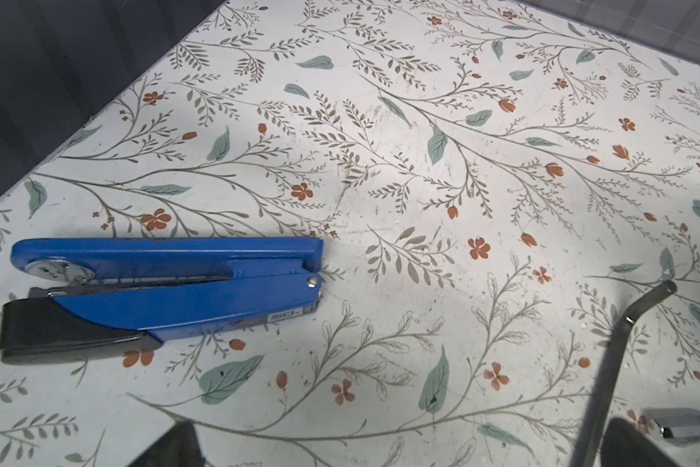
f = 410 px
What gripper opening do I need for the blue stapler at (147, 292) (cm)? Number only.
5.2

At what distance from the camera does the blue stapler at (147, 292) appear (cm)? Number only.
20.2

